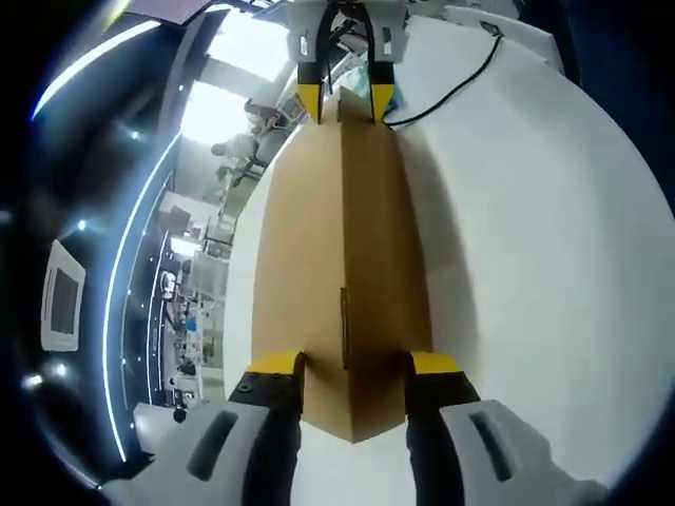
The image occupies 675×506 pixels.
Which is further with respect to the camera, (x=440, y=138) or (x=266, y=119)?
(x=266, y=119)

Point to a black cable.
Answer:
(456, 90)

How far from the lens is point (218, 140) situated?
4.035m

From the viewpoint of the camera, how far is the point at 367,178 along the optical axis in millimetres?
158

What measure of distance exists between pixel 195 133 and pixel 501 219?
5.973 metres

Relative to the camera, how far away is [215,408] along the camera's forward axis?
5.4 cm

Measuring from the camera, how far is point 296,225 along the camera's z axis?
171mm

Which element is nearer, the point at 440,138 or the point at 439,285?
the point at 439,285

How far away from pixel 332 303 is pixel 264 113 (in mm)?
3333

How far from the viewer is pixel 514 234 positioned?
5.01 inches

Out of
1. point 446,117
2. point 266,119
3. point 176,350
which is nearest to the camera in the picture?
point 446,117

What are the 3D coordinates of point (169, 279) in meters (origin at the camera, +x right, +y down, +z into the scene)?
(-2.653, 0.339, 2.463)

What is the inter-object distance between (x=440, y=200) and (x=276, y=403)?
19.1 cm

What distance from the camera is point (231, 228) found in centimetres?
364.0

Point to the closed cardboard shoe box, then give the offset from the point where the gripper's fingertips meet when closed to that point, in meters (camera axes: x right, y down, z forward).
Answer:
[343, 242], offset (-0.001, -0.058, -0.001)

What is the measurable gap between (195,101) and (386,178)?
18.478 ft

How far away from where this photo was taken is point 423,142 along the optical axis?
21.3cm

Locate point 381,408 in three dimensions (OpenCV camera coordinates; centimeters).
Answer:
(1.7, 8.3, 10.1)

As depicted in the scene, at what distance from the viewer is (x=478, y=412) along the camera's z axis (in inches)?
2.03
